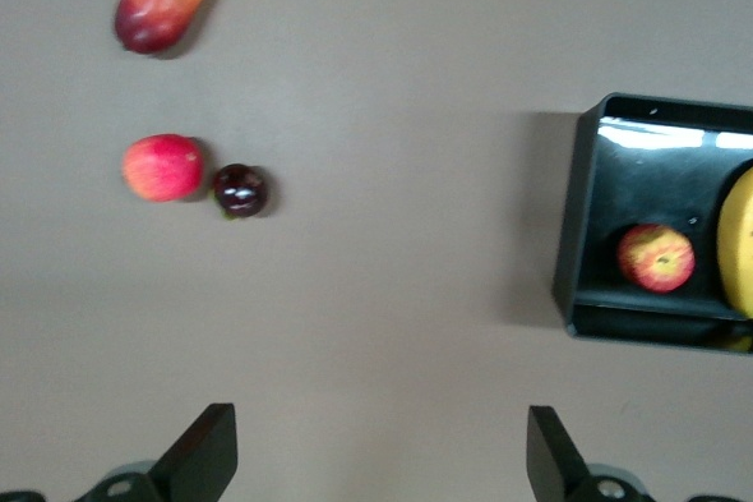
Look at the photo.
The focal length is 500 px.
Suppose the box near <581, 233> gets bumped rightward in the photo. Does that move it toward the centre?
no

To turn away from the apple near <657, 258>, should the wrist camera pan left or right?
left

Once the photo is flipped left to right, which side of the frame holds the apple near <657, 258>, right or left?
left

